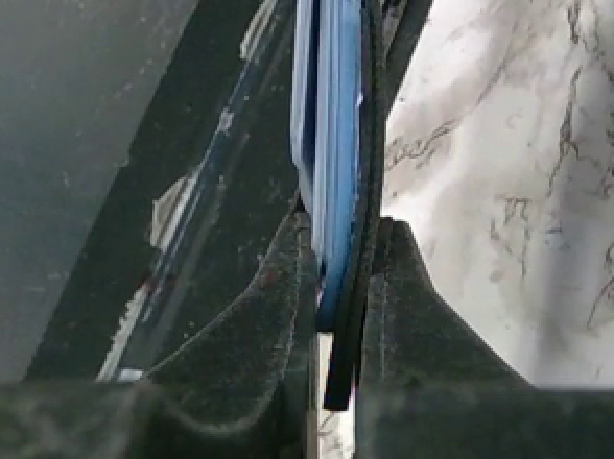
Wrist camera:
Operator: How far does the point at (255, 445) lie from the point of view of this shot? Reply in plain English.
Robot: From the viewpoint of this photo, the point at (255, 445) is 6.6cm away.
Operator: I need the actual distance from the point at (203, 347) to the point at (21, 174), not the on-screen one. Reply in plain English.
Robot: As the crow flies, the point at (203, 347) to the point at (21, 174) is 42.4cm.
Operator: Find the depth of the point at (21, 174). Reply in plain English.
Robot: The distance from the camera to the point at (21, 174) is 48.6cm.
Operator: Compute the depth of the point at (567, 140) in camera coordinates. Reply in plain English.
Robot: From where the picture was taken, the point at (567, 140) is about 26.7cm away.
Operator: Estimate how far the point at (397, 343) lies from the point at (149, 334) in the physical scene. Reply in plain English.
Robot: The real-world distance between the point at (149, 334) and the point at (397, 343) is approximately 28.7cm.
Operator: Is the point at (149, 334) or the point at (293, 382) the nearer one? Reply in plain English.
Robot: In the depth comparison of the point at (149, 334) and the point at (293, 382), the closer one is the point at (293, 382).
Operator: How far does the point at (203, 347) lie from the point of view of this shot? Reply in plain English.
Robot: The z-distance from the camera to the point at (203, 347) is 9.3cm.
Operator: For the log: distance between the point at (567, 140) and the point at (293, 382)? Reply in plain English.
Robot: The vector from the point at (567, 140) to the point at (293, 382) has a length of 20.6cm.
